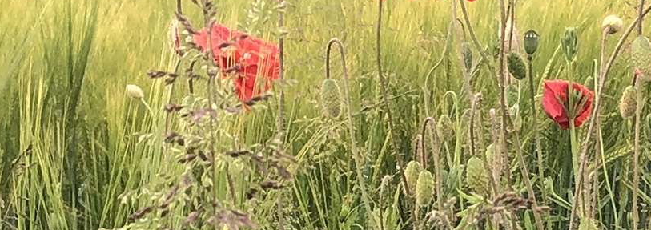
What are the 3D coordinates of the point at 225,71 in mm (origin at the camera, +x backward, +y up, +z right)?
(-454, 19, -44)

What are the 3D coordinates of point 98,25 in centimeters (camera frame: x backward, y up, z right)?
(-111, 10, -24)

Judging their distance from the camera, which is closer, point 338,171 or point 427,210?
point 427,210

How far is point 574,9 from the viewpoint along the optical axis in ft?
3.70

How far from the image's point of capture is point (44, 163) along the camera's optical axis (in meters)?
0.74

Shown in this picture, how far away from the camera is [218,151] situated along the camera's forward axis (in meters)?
0.46

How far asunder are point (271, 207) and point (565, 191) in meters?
0.35

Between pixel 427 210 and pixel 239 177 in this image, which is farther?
pixel 427 210

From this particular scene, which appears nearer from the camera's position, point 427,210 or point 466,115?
point 466,115

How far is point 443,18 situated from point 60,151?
1.57 ft

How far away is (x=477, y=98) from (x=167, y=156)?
18 cm

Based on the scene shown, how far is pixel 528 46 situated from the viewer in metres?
0.53

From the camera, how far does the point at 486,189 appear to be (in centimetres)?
53

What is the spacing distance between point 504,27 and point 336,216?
340mm

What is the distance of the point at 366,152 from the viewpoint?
2.70 feet

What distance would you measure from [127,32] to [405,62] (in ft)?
1.06

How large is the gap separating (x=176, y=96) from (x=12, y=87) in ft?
0.70

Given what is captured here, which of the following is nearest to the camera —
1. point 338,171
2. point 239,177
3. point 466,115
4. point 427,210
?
point 239,177

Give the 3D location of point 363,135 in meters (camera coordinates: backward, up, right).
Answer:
(-0.96, -0.02, 0.04)

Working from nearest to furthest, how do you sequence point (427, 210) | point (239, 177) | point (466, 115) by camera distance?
point (239, 177) < point (466, 115) < point (427, 210)

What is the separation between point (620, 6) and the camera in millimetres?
1226

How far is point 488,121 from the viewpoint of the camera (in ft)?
2.45

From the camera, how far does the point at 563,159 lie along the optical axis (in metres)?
0.99
